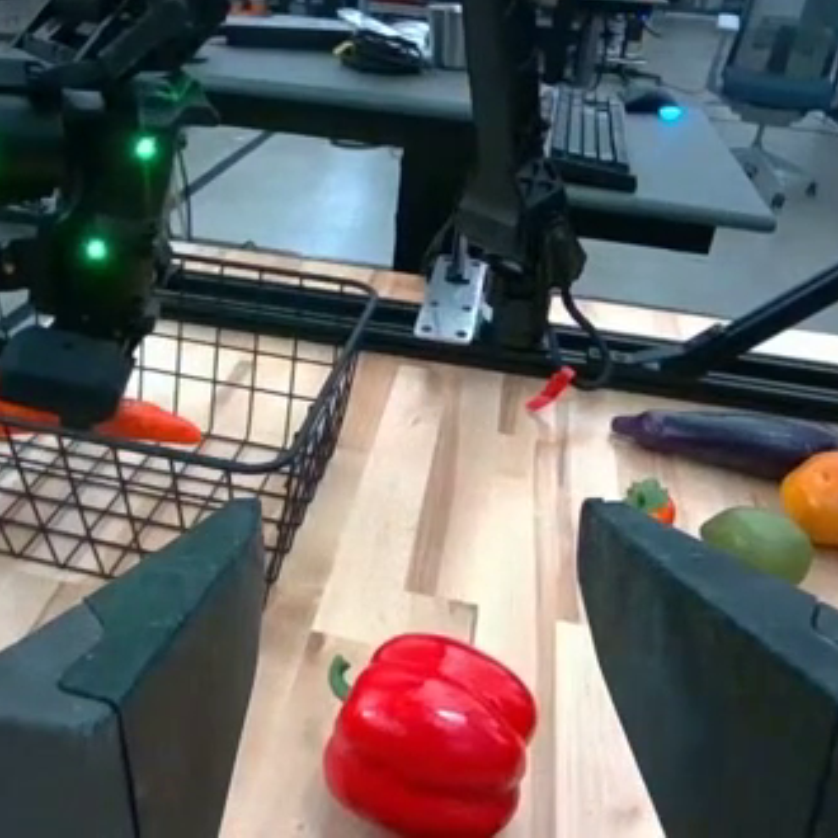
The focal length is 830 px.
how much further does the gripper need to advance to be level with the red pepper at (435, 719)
approximately 16.3cm

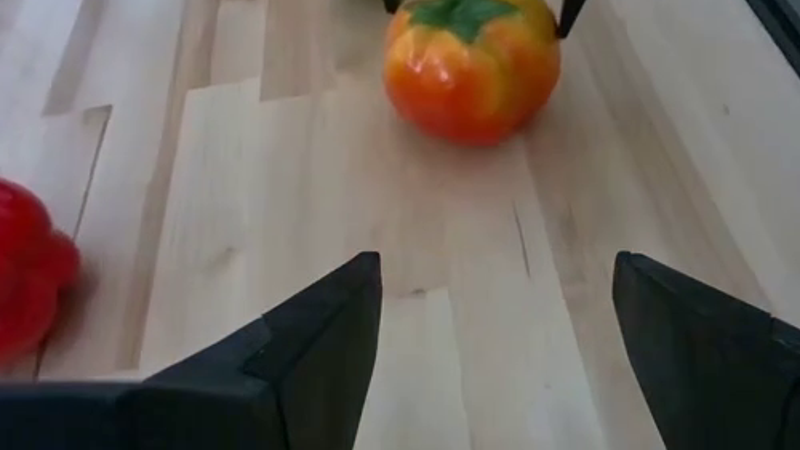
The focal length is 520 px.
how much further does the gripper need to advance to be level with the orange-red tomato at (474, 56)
approximately 11.4cm

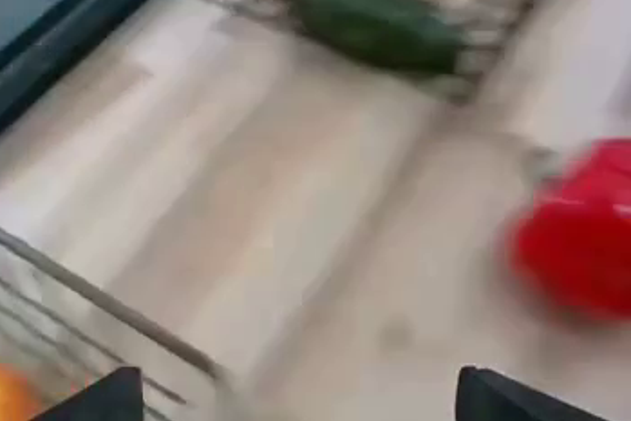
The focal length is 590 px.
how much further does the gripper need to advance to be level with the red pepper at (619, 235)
approximately 14.3cm

